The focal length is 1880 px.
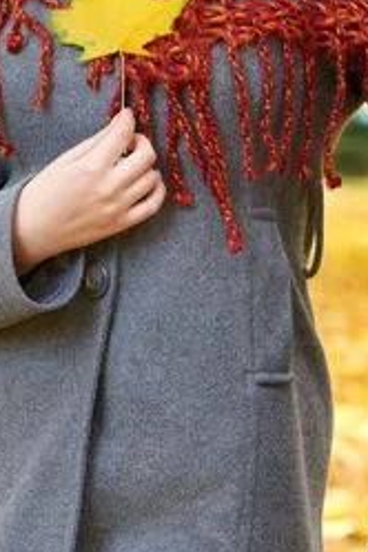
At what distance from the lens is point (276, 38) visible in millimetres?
2311

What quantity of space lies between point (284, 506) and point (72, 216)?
453 millimetres

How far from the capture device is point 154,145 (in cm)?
233

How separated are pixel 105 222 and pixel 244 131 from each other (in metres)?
0.21

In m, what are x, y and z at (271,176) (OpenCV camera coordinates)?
(0.11, -0.12, 2.35)

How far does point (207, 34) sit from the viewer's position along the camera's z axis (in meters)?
2.30

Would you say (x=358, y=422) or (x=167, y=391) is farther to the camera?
(x=358, y=422)

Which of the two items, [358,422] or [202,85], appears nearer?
[202,85]

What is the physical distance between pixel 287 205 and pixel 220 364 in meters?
0.23

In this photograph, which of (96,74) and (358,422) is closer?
(96,74)

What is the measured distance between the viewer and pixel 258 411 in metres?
2.32

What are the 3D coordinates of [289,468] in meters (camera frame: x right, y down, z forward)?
(0.13, 0.24, 2.36)

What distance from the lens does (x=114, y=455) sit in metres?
2.33

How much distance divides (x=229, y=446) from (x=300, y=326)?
0.20m

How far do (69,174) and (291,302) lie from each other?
35cm

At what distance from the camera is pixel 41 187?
227 cm

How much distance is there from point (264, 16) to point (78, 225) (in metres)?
0.34

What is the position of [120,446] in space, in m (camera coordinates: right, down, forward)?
(-0.08, 0.21, 2.33)

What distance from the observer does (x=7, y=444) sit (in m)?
2.39

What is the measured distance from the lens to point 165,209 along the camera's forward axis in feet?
7.68

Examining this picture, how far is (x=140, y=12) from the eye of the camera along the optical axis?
7.38ft
